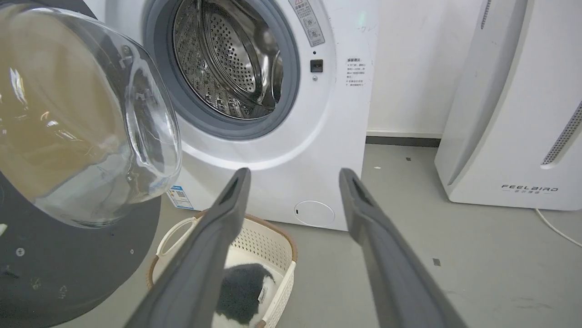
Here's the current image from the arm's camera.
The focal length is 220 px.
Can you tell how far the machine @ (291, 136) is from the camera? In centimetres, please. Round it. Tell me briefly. About 50 centimetres.
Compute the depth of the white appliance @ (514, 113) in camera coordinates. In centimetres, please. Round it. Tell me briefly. That's 48 centimetres.
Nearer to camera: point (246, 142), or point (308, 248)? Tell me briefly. The nearer one is point (246, 142).
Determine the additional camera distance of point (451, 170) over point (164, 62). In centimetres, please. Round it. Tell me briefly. Looks like 19 centimetres.
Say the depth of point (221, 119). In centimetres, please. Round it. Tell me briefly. Looks like 59 centimetres.
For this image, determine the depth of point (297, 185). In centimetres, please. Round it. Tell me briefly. Approximately 57 centimetres.
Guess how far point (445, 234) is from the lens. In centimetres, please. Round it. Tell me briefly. About 63 centimetres.
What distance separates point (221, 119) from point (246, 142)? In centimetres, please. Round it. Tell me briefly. I'd say 11 centimetres.
